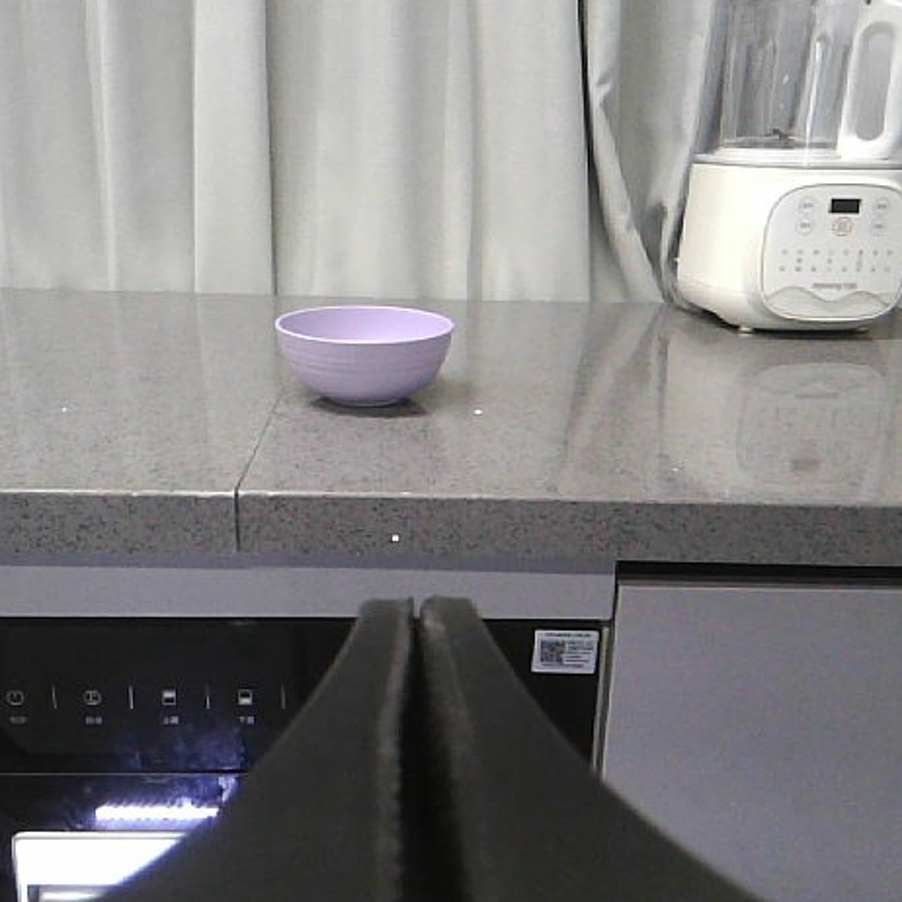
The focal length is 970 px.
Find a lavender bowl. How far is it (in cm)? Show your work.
Location: (366, 356)
Edges: (284, 355), (446, 355)
Apparent span = 446 − 284 = 162 px
Real span ≈ 11.8 cm
Depth = focal length × real span ÷ apparent span = 970 × 11.8 ÷ 162 = 70.7 cm
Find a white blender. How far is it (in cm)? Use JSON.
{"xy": [799, 215], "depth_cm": 94.2}
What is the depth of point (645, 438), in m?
0.677
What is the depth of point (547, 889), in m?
0.063
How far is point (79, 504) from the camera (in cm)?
55.8
